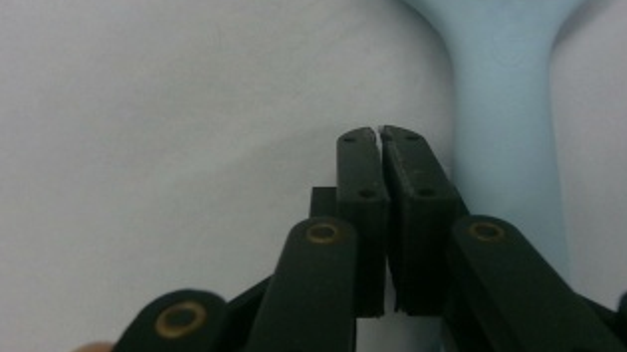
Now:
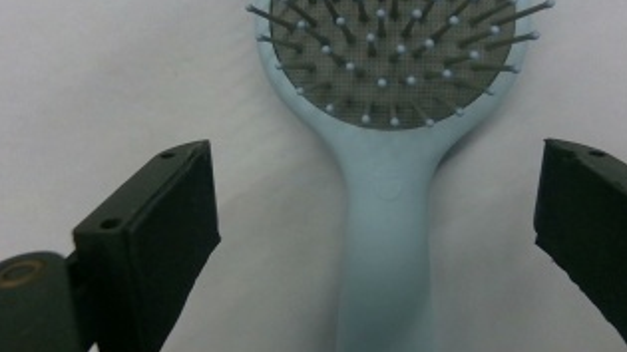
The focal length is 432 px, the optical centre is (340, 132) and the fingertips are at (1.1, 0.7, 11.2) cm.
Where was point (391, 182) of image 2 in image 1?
[513, 47]
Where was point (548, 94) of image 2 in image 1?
out of view
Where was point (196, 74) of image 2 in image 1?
out of view
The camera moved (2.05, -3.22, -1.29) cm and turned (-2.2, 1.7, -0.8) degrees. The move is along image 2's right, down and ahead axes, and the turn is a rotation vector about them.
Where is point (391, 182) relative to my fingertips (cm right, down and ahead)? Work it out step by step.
In image 1: (513, 47)
Lens distortion: small
Corrected for the turn = (513, 47) rotated by (2.2, -1.7, 0.8) degrees = (501, 33)
Disparity in y = 33 - 182 = -149 px
Pixels from centre = 33 - 132 = -99 px
Depth = (focal length · move down - pixels from centre · move ahead) / disparity = (432 · (-3.22) - (-99) · (-1.29)) / (-149) = (-1391.04 - 127.71) / (-149) = -1518.75 / (-149) = 10.2 cm
Right of the camera = (x - centre x) · depth / focal length = (391 - 340) · 10.2 / 432 = 1.2 cm
Down from the camera = (y - centre y) · depth / focal length = (182 - 132) · 10.2 / 432 = 1.2 cm
From the fingertips = (right, down, depth) - fingertips = (1.2, 1.2, 10.2) - (1.1, 0.7, 11.2) = (0.1, 0.5, -1.0) cm
Is that point where the fingertips would close? yes
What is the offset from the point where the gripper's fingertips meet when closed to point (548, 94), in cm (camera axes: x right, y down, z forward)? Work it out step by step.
In image 1: out of view, so can't triangulate
Estimated depth ≈ 12.0 cm
Right of the camera = (x - centre x) · depth / focal length = (548 - 340) · 12.0 / 432 = 5.8 cm
Down from the camera = (y - centre y) · depth / focal length = (94 - 132) · 12.0 / 432 = -1.1 cm
From the fingertips = (right, down, depth) - fingertips = (5.8, -1.1, 12.0) - (1.1, 0.7, 11.2) = (4.7, -1.8, 0.8) cm
Is that point where the fingertips would close? maybe
